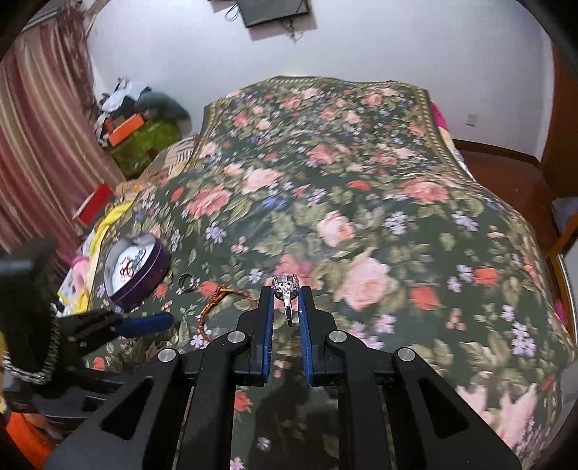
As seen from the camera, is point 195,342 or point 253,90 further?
point 253,90

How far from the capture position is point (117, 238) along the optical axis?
311 mm

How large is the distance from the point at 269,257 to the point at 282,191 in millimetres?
85

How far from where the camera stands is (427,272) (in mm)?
128

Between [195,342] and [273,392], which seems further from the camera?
[195,342]

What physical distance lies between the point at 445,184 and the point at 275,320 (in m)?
0.232

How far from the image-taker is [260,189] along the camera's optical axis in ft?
0.870

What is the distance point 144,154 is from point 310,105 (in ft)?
4.219

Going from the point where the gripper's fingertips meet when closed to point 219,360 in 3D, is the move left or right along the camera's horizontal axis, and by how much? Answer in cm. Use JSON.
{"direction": "left", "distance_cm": 2.2}

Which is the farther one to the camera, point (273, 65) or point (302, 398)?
point (273, 65)

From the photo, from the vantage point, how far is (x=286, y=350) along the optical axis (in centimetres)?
14.9

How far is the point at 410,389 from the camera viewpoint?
0.152 feet

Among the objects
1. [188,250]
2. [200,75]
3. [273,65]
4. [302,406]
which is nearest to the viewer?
[302,406]

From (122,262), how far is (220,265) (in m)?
0.148

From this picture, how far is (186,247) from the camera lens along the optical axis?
0.824 feet

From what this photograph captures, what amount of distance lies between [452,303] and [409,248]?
0.178 ft

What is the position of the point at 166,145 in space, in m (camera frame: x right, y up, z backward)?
(-0.879, 0.709, -1.437)

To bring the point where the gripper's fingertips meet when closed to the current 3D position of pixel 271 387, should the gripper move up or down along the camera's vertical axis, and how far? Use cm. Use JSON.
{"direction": "down", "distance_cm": 6.6}

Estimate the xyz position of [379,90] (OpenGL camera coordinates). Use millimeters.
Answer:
(301, 456, -526)

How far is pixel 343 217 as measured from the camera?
0.681 feet

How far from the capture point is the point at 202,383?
0.174 feet

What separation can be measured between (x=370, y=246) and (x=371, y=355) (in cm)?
11.5

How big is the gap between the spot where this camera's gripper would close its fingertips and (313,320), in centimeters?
4.3

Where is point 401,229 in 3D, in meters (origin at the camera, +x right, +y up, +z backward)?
(0.095, 0.007, -0.160)

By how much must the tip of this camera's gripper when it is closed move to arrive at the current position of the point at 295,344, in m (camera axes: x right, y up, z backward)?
(0.009, -0.039, -0.020)

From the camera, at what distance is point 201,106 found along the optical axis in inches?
54.77

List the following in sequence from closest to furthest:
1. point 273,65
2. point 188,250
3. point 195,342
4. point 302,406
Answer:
point 302,406
point 195,342
point 188,250
point 273,65
